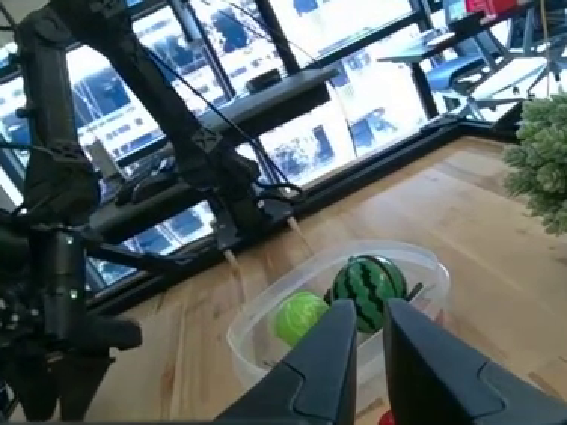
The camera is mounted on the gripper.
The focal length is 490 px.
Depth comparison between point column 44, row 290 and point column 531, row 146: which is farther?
My answer is point column 44, row 290.

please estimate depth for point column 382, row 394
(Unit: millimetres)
343 millimetres, roughly.

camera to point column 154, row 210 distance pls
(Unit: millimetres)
1197 millimetres.

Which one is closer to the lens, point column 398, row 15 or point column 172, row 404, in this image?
That would be point column 172, row 404.

